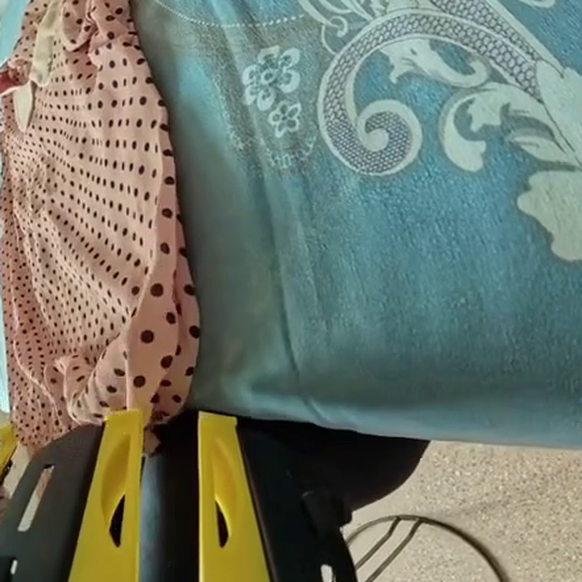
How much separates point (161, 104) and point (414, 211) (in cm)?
20.2

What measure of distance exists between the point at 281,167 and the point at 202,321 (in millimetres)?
102

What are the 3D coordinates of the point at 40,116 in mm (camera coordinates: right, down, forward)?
(-304, -267, 419)

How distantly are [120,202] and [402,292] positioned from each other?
237 mm

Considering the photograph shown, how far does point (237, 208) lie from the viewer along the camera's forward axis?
216 mm

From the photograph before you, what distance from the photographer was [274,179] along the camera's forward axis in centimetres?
20.0

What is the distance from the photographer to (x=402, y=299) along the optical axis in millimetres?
157

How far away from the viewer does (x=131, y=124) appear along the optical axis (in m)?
0.278

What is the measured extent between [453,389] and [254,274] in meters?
0.115

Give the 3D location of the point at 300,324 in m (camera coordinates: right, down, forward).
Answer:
(0.005, 0.016, 0.186)

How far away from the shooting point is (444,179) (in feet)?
0.482

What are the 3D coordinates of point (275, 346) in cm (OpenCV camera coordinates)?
(-0.8, 2.9, 19.5)

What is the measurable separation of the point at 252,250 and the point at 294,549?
6.41 inches

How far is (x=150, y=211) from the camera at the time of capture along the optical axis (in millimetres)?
255

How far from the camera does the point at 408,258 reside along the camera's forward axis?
0.156m

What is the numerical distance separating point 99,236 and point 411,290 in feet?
0.922

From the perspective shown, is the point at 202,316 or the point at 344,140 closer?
the point at 344,140

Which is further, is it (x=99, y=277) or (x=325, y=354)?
(x=99, y=277)

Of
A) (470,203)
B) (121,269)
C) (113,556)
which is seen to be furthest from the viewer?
(121,269)

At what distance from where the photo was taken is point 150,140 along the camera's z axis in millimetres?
259

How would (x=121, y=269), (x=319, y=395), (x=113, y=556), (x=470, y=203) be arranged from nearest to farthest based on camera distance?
(x=113, y=556), (x=470, y=203), (x=319, y=395), (x=121, y=269)

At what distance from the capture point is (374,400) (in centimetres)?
16.7

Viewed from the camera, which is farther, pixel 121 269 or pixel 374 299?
pixel 121 269
